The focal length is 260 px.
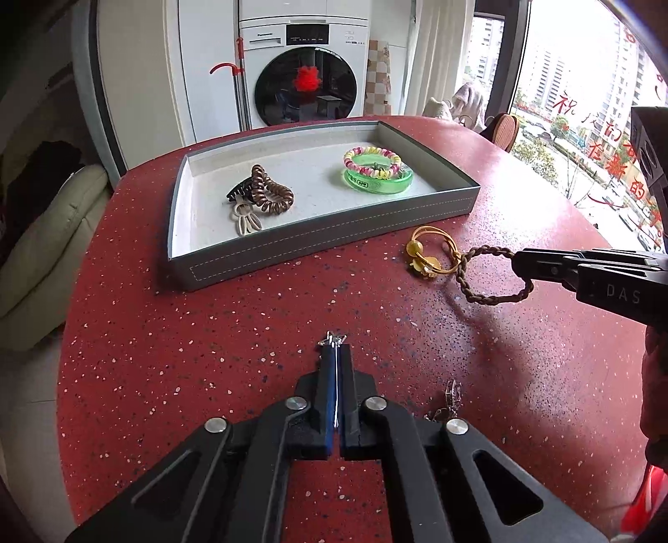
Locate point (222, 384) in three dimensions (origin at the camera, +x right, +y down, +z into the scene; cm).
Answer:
(-6.9, 6.0, 13.7)

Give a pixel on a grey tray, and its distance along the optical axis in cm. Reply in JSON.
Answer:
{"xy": [317, 247], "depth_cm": 19.8}

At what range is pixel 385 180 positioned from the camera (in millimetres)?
243

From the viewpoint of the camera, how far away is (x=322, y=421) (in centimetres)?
6.9

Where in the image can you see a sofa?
(46, 251)

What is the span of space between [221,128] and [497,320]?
1.317 m

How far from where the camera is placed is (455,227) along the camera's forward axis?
0.770 feet

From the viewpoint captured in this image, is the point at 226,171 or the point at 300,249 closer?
the point at 300,249

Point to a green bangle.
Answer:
(376, 182)

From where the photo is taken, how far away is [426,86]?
91.5 cm

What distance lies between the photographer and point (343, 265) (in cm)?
19.7

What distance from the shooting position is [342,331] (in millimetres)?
163

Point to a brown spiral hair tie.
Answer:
[269, 192]

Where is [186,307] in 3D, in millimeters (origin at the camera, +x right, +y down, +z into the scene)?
(-112, 16, 169)

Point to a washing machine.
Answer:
(305, 63)

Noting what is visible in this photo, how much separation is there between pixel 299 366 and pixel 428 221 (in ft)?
0.576

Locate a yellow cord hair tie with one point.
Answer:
(430,255)

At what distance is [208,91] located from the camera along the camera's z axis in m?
0.804

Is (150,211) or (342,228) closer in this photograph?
(342,228)

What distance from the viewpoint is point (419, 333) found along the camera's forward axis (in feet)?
0.536

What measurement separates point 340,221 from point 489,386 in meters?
0.157

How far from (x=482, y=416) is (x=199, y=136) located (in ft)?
4.529

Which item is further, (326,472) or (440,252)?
(440,252)
